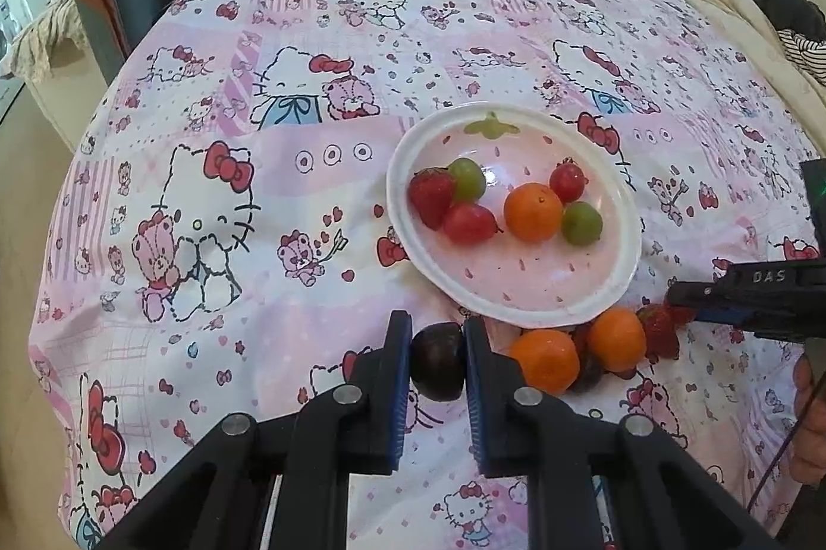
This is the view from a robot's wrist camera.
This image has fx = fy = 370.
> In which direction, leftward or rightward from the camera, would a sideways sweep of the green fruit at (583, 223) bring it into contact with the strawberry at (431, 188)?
Leftward.
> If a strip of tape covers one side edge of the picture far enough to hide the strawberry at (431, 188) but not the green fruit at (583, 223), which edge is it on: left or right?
Left.
